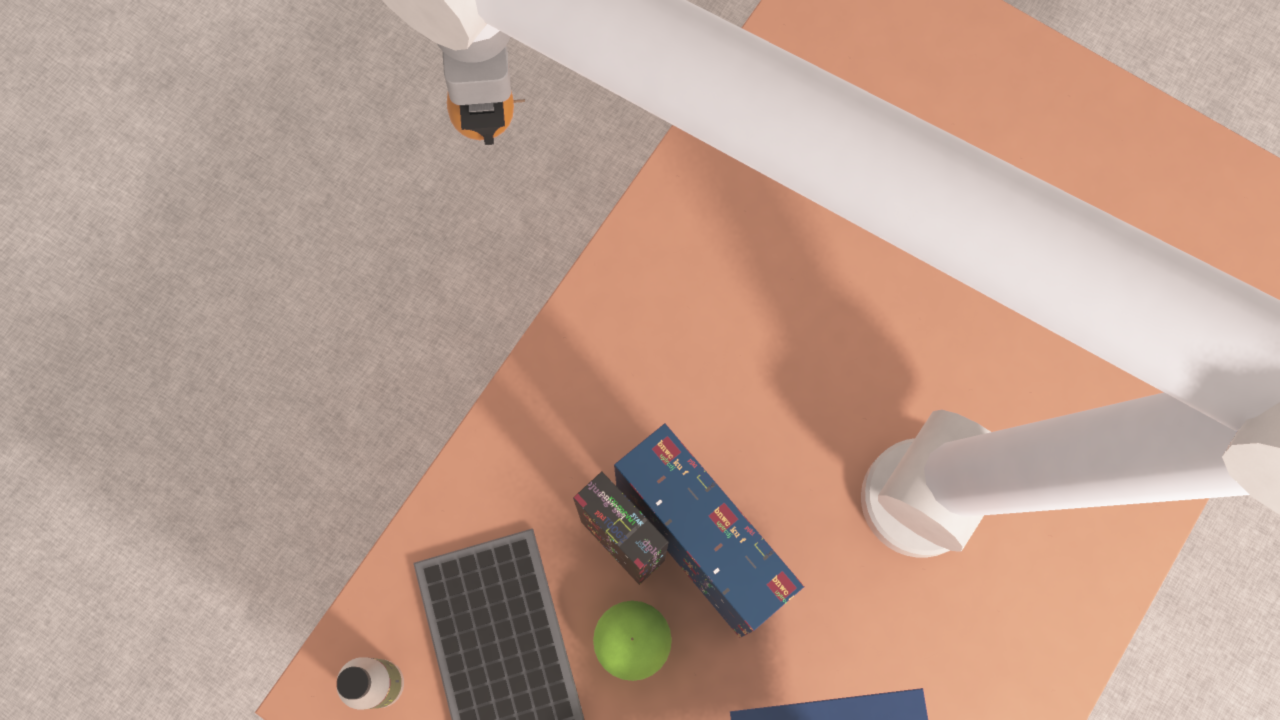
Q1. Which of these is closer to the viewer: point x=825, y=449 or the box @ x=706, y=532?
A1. the box @ x=706, y=532

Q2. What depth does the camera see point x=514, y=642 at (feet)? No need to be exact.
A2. 4 ft

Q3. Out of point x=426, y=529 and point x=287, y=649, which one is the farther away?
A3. point x=287, y=649

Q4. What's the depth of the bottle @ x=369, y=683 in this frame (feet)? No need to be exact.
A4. 4 ft

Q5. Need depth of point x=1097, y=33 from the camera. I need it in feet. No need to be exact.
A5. 7 ft

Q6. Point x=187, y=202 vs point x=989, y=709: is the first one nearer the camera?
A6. no

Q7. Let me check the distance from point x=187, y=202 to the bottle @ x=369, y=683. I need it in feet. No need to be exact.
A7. 4 ft

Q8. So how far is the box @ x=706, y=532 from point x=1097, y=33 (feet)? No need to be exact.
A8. 5 ft

